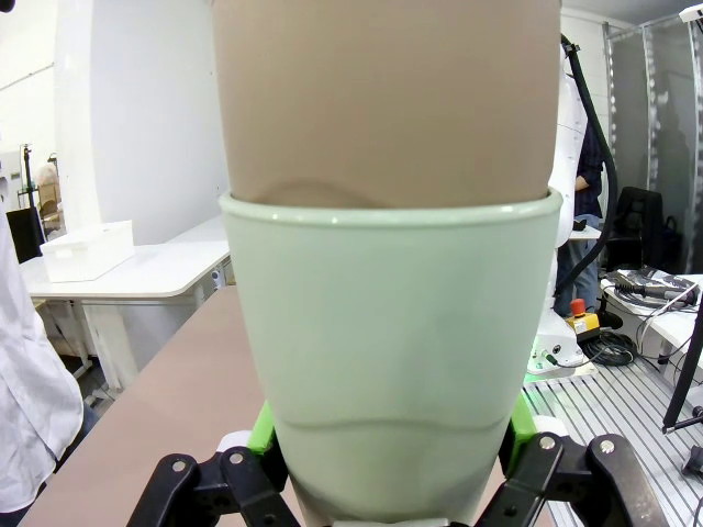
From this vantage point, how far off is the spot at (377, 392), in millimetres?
73 millimetres
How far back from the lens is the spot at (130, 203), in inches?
79.0 inches
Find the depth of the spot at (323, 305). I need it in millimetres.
66 millimetres
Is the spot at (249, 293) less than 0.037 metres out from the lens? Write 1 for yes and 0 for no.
0
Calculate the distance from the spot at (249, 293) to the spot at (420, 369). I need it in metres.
0.035 metres
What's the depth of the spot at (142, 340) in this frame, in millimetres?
2005 millimetres
